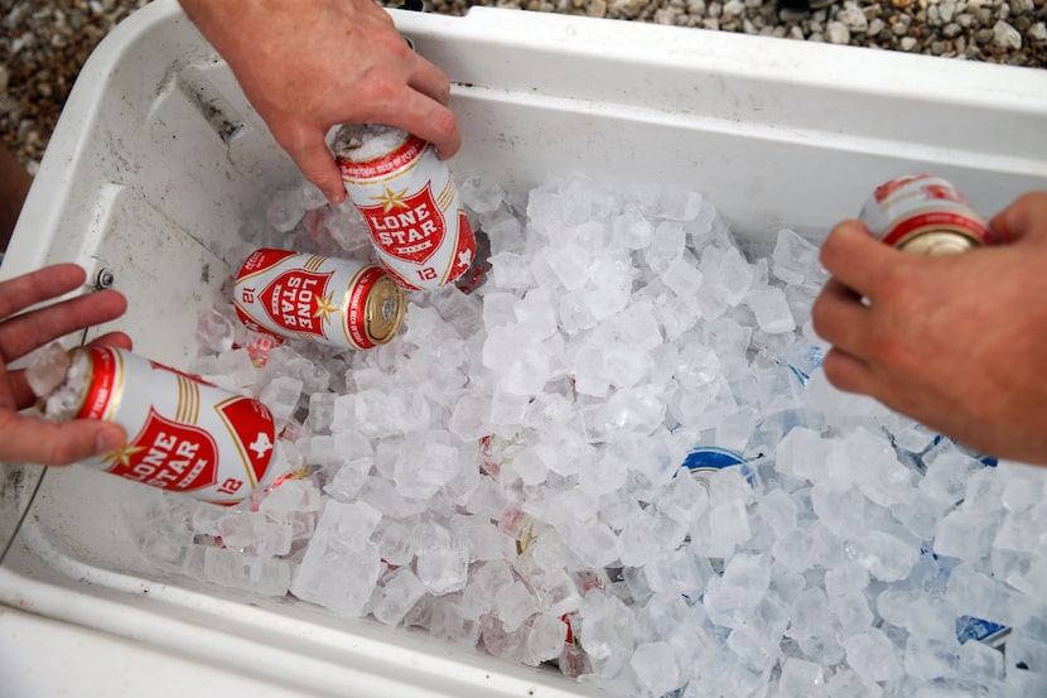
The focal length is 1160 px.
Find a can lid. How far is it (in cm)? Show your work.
Pixel: (940, 242)
Opposite edges: (898, 248), (979, 241)
Size in the image = √((979 − 898)² + (248 − 241)²) = 81 px
Actual size ≈ 4.6 cm
Depth = focal length × actual size ÷ size in the image = 1160 × 4.6 ÷ 81 = 65.9 cm
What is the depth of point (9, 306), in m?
0.78
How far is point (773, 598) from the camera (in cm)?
85.4
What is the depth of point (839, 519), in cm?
84.8
